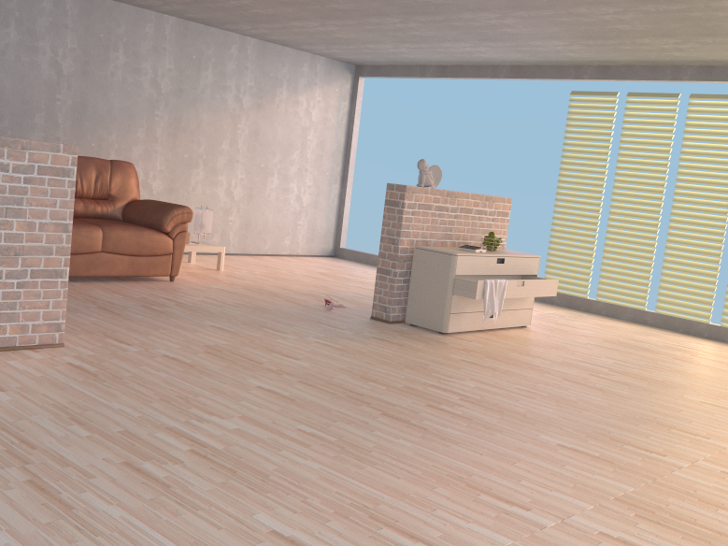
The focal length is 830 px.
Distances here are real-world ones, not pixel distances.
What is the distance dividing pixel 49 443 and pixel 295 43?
23.5 ft

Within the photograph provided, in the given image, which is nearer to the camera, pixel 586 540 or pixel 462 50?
pixel 586 540

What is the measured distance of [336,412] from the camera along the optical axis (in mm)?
3799

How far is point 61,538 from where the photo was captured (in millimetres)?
2315

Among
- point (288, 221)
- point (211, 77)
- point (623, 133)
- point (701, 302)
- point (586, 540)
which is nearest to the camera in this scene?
point (586, 540)

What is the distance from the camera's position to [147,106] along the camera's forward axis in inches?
341

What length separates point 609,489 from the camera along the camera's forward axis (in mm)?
3158

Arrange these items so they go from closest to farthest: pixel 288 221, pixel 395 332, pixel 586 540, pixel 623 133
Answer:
1. pixel 586 540
2. pixel 395 332
3. pixel 623 133
4. pixel 288 221

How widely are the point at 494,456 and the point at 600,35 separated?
457cm

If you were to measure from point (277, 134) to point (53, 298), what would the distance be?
581 cm

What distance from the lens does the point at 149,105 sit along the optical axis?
8.67 m

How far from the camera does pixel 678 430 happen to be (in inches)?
163

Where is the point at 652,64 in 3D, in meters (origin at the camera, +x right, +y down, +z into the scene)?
(2.74, -1.98, 7.74)

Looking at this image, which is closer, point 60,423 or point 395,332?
point 60,423

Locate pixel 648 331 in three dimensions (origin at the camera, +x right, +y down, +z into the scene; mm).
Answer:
(2613, 537, 7488)

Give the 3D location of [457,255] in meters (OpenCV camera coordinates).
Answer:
(0.69, -0.13, 6.05)

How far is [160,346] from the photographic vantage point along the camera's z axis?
4729mm

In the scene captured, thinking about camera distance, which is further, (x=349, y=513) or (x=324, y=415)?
(x=324, y=415)

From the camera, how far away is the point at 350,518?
264cm

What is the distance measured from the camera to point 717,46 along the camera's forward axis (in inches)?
259

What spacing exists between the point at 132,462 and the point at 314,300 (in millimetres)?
4148

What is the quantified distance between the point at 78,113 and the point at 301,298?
3027 millimetres

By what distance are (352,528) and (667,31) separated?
515 centimetres
